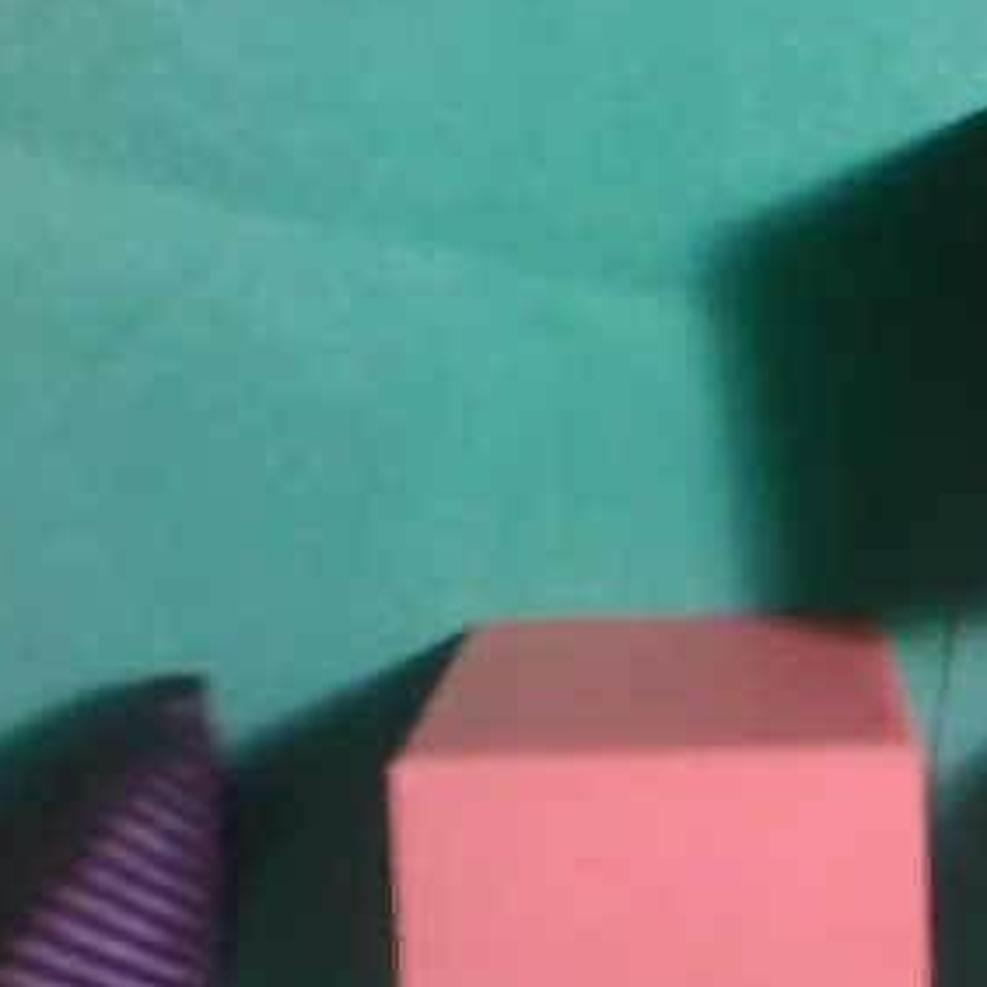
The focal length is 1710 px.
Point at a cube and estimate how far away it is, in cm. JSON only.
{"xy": [659, 824], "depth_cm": 9.8}
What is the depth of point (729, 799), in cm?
9.8
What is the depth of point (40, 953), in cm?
8.8
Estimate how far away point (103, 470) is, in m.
0.129
